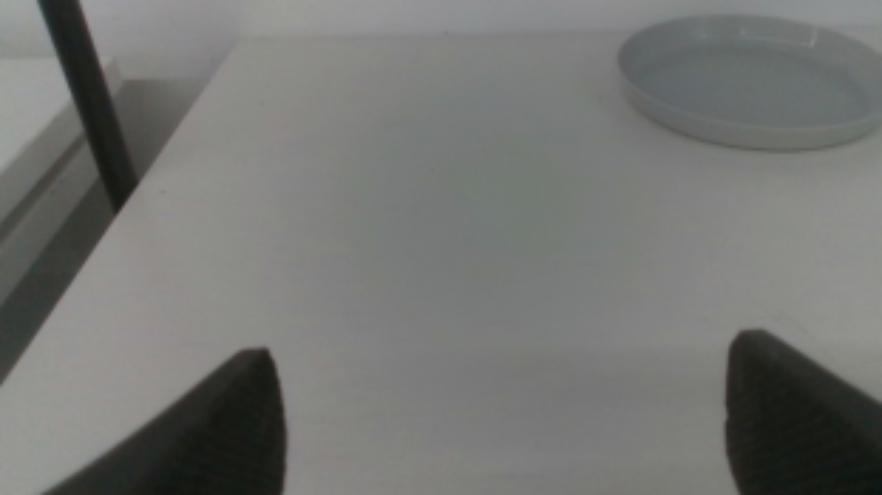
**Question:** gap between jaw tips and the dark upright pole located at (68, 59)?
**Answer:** 37.4 cm

